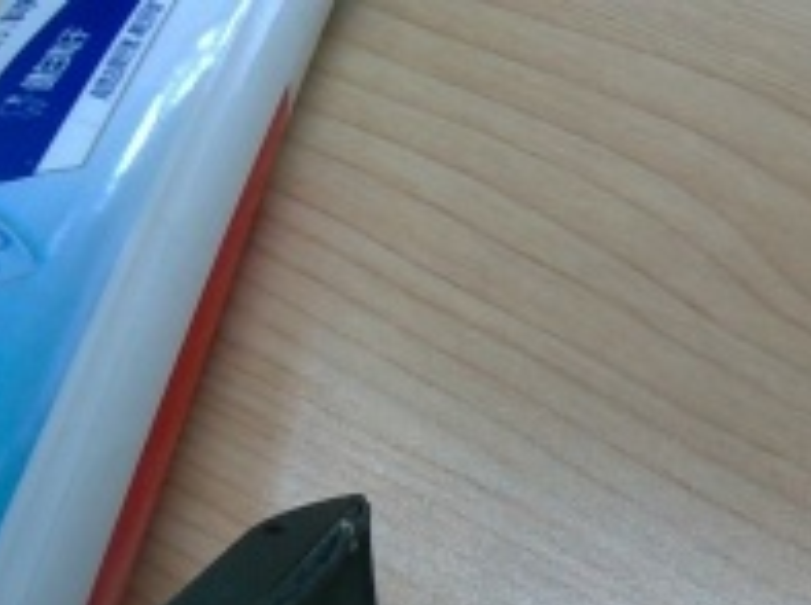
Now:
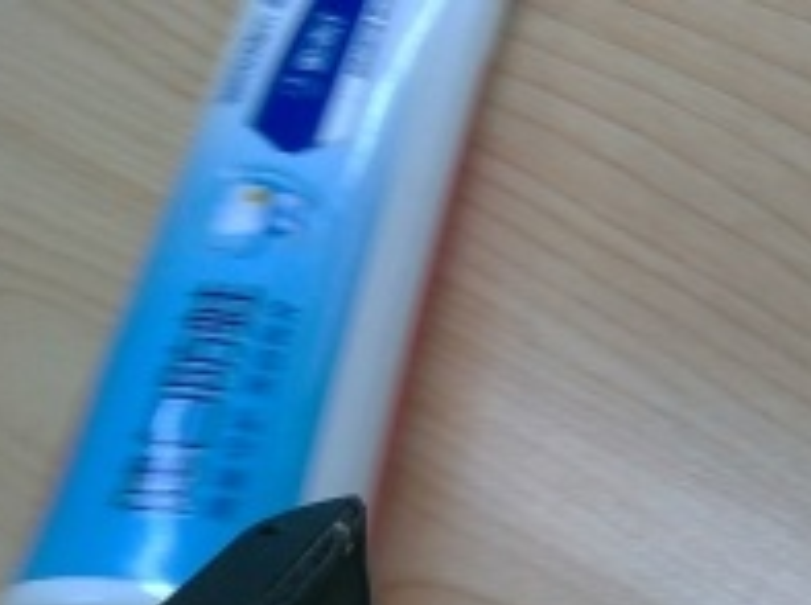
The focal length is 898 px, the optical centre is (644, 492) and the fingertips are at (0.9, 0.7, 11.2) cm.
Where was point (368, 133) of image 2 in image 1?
[119, 163]
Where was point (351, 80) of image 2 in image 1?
[92, 101]
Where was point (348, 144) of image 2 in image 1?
[78, 174]
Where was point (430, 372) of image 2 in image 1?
[202, 449]
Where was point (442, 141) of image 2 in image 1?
[221, 176]
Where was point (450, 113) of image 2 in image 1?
[230, 145]
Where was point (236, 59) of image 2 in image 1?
out of view
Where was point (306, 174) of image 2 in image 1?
[11, 207]
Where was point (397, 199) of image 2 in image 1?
[150, 238]
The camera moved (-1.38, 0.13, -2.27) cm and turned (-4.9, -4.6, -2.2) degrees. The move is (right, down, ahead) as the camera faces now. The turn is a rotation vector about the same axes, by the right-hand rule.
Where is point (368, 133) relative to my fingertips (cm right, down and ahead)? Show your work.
In image 1: (119, 163)
Lens distortion: small
Corrected for the turn = (119, 163) rotated by (4.9, 4.6, 2.2) degrees = (209, 70)
Parallax in x = 209 − 368 = -159 px
Pixels from centre = 209 − 644 = -435 px
Depth = (focal length × move right − pixels from centre × move ahead) / parallax = (898 × (-1.38) − (-435) × (-2.27)) / (-159) = (-1239.24 − 987.45) / (-159) = -2226.69 / (-159) = 14.0 cm
Right of the camera = (x − centre x) × depth / focal length = (368 − 644) × 14.0 / 898 = -4.3 cm
Down from the camera = (y − centre y) × depth / focal length = (133 − 492) × 14.0 / 898 = -5.6 cm
From the fingertips = (right, down, depth) − fingertips = (-4.3, -5.6, 14.0) − (0.9, 0.7, 11.2) = (-5.2, -6.3, 2.8) cm
Is that point where the fingertips would close? no
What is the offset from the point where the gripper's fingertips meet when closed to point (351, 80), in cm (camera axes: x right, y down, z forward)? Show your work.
In image 1: (92, 101)
Lens distortion: small
Corrected for the turn = (92, 101) rotated by (4.9, 4.6, 2.2) degrees = (183, 6)
Parallax in x = 183 − 351 = -168 px
Pixels from centre = 183 − 644 = -461 px
Depth = (focal length × move right − pixels from centre × move ahead) / parallax = (898 × (-1.38) − (-461) × (-2.27)) / (-168) = (-1239.24 − 1046.47) / (-168) = -2285.71 / (-168) = 13.6 cm
Right of the camera = (x − centre x) × depth / focal length = (351 − 644) × 13.6 / 898 = -4.4 cm
Down from the camera = (y − centre y) × depth / focal length = (80 − 492) × 13.6 / 898 = -6.2 cm
From the fingertips = (right, down, depth) − fingertips = (-4.4, -6.2, 13.6) − (0.9, 0.7, 11.2) = (-5.3, -6.9, 2.4) cm
Is that point where the fingertips would close? no
